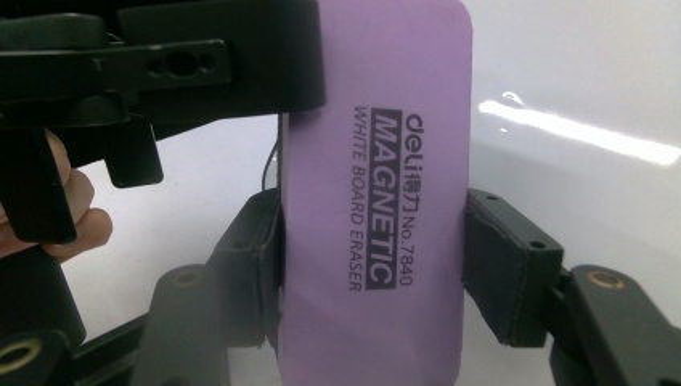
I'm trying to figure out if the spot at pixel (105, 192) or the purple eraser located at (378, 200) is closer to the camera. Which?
the purple eraser located at (378, 200)
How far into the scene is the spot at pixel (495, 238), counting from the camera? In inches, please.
about 2.9in
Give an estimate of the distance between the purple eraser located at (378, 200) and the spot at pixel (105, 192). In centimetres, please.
about 34.5cm
